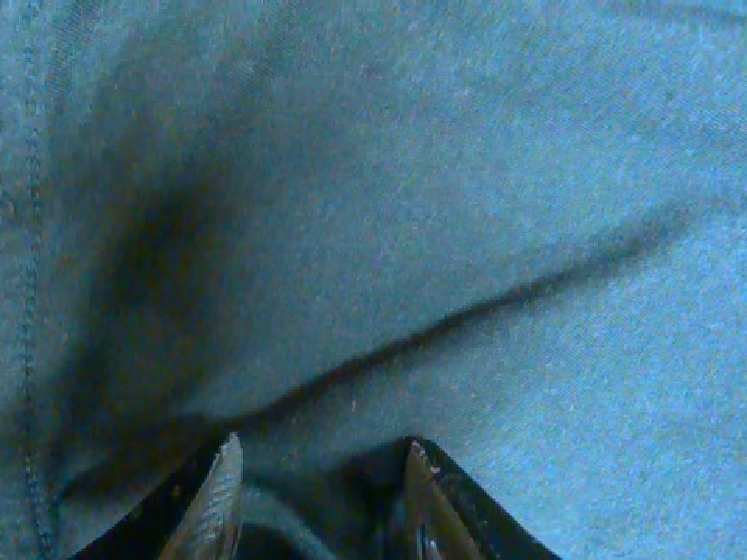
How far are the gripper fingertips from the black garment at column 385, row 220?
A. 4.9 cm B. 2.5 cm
A

